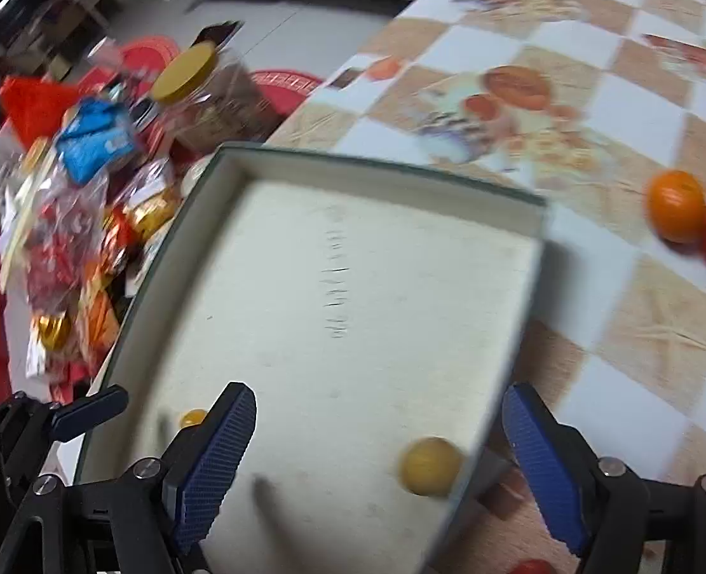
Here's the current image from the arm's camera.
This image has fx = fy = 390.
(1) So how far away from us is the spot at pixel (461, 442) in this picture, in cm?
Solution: 16.2 centimeters.
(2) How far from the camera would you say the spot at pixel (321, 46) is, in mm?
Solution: The spot at pixel (321, 46) sits about 1245 millimeters away.
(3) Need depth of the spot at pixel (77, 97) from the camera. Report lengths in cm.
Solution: It's about 68.1 centimeters away.
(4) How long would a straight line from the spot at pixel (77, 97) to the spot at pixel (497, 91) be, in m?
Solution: ~0.945 meters
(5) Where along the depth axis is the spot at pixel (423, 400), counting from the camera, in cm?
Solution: 17.4 centimeters from the camera.
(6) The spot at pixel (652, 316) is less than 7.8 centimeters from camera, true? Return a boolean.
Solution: False
